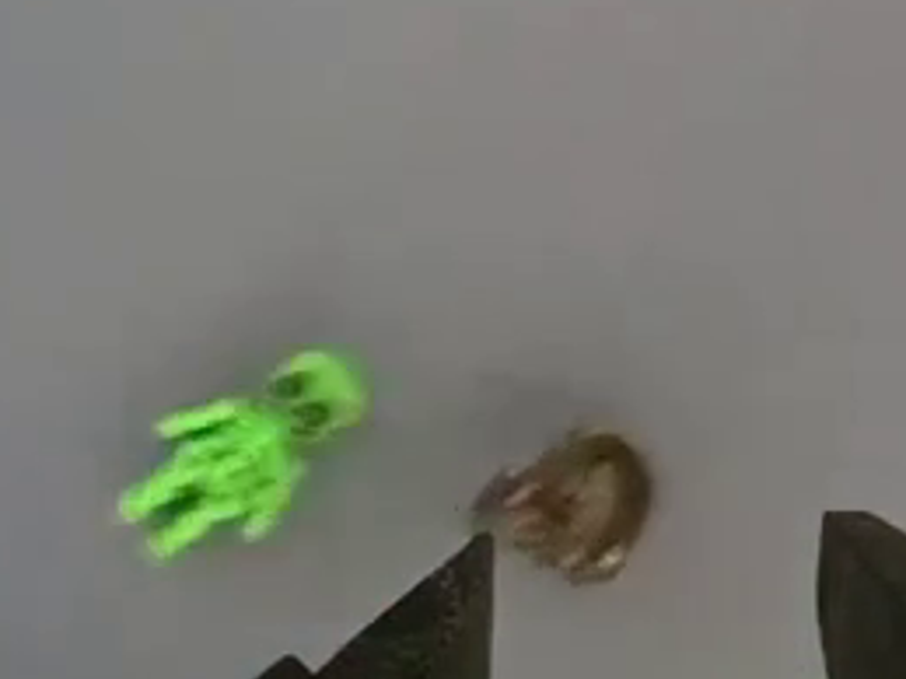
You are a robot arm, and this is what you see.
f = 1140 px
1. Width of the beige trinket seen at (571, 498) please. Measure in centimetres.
About 1.9 cm across.
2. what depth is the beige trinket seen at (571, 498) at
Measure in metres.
Close to 0.153 m.
